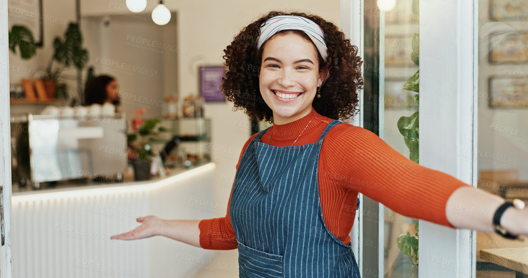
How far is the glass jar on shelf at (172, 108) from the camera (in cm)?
428.9
